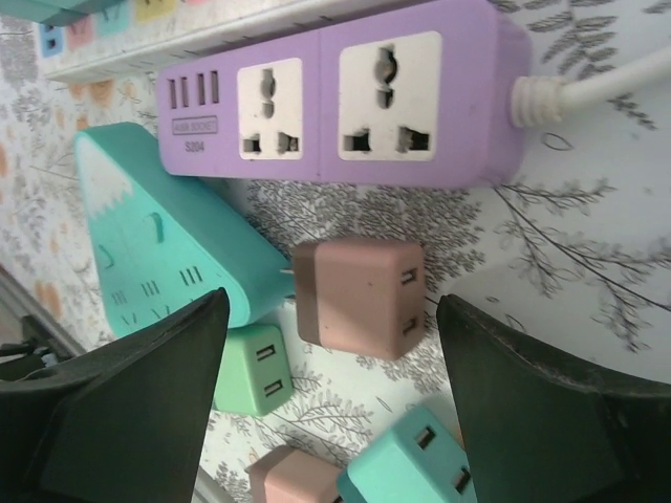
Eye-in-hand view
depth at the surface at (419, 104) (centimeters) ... 11.3
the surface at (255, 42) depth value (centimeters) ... 17.0
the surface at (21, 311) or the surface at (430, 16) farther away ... surface at (21, 311)
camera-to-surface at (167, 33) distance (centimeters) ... 18.0
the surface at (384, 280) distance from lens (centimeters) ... 13.9
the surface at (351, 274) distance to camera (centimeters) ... 14.4
